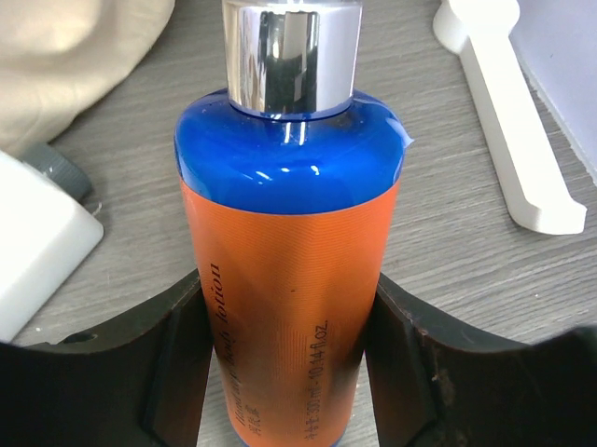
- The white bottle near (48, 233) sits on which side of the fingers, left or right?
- left
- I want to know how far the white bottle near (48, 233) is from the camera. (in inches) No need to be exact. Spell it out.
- seven inches
